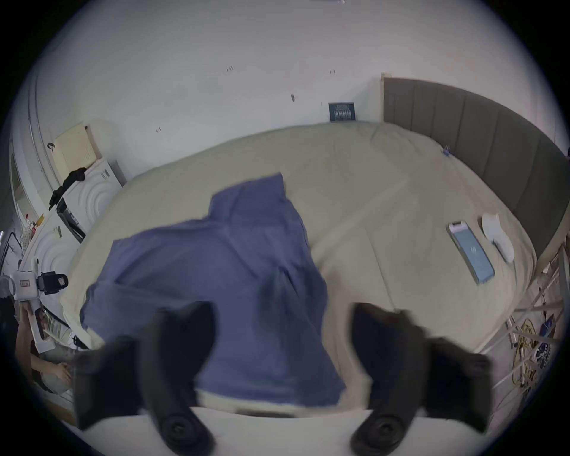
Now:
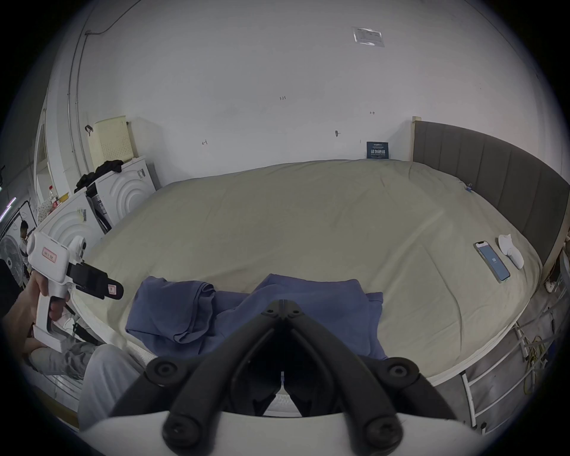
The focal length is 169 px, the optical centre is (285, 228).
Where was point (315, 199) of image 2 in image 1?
[249, 178]
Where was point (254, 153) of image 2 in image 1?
[208, 131]
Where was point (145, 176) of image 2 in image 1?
[109, 176]
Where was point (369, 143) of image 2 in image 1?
[331, 105]
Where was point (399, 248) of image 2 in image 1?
[329, 235]
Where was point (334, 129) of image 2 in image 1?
[290, 93]
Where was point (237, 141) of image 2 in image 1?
[189, 122]
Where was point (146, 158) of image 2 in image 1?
[108, 157]
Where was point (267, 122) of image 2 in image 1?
[216, 98]
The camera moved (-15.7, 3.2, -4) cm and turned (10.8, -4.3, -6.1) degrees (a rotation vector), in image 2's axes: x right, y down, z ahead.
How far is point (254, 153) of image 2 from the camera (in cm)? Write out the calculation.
Same point in image 1: (208, 131)
Lens distortion: too large to triangulate
Depth by eye ≈ 113.2 cm
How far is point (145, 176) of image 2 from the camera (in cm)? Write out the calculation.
Same point in image 1: (109, 176)
Lens distortion: too large to triangulate
Depth by eye ≈ 108.0 cm
